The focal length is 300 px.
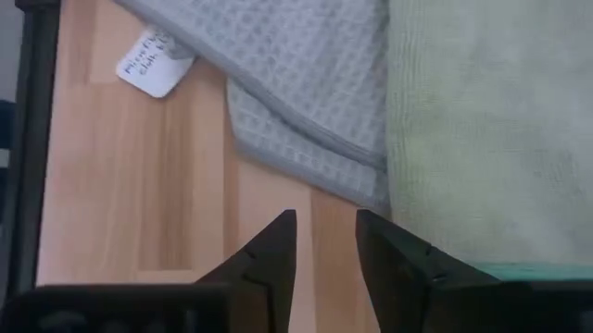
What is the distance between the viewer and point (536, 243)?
0.137m

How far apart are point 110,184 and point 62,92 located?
2.39 inches

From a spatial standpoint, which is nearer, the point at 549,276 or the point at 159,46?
the point at 549,276

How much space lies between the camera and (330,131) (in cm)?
15.0

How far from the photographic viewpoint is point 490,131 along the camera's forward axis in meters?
0.146

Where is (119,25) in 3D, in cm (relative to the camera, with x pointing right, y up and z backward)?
(-10.0, 8.0, -16.7)

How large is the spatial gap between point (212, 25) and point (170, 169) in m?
0.078

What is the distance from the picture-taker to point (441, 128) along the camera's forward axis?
5.81 inches

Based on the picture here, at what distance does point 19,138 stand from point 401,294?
0.201 meters

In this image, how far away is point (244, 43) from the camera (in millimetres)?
158

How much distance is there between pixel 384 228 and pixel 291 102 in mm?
90

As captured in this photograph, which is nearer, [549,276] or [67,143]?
[549,276]

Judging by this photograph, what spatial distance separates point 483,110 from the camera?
0.485ft

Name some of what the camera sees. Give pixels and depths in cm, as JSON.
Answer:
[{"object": "grey towel", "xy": [306, 83], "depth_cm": 15.5}]

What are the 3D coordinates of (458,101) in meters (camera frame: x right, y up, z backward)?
(0.080, 0.033, -0.149)

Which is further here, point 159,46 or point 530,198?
point 159,46

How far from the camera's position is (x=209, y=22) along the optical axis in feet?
0.503

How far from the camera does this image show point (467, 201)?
14.3 centimetres
